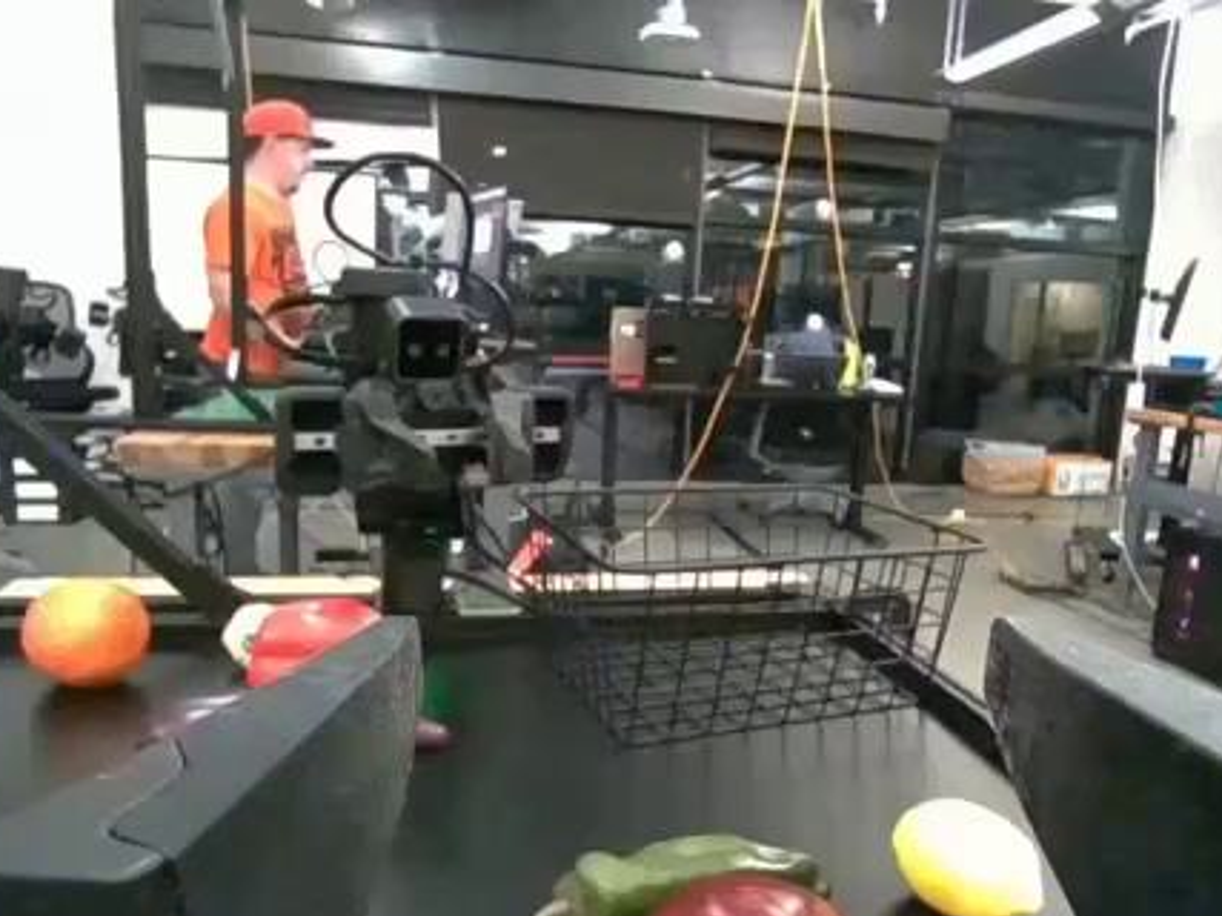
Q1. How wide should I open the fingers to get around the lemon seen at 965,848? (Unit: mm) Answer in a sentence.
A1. To grasp the lemon seen at 965,848, the gripper must open about 67 mm.

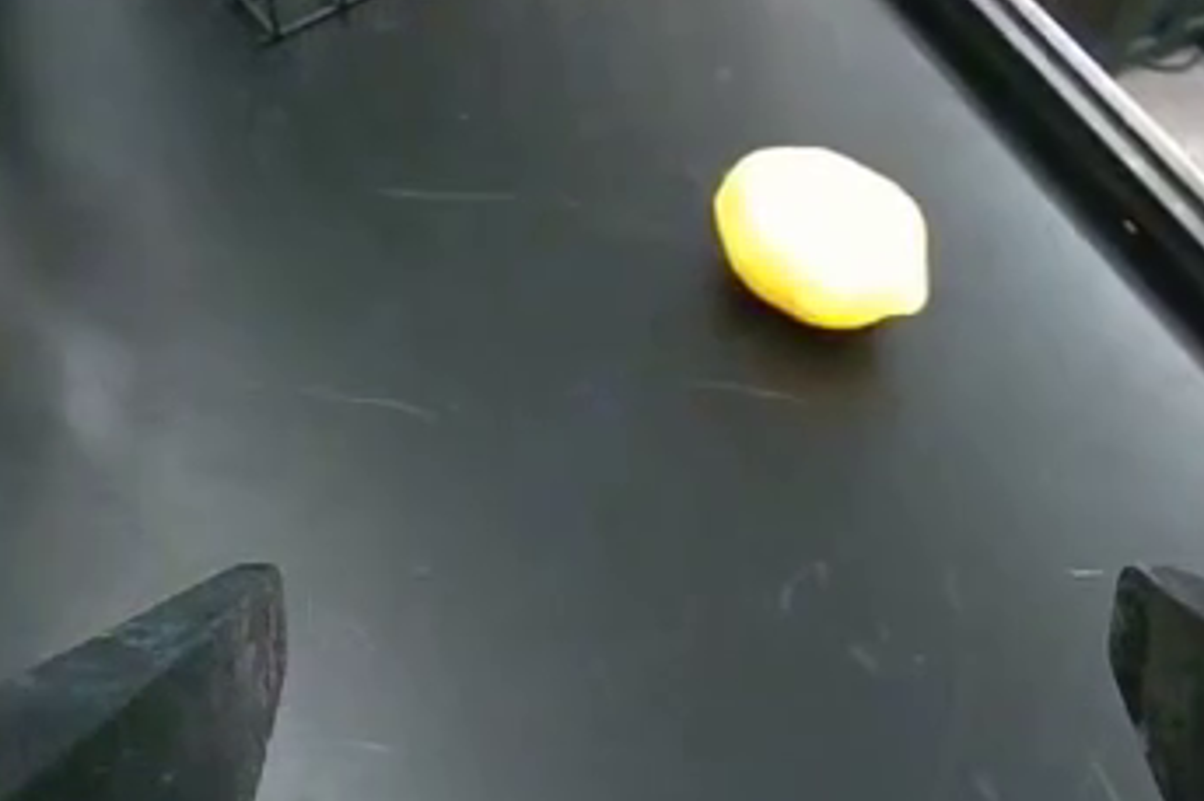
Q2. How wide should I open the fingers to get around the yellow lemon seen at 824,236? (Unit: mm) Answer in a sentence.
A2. To grasp the yellow lemon seen at 824,236, the gripper must open about 60 mm.

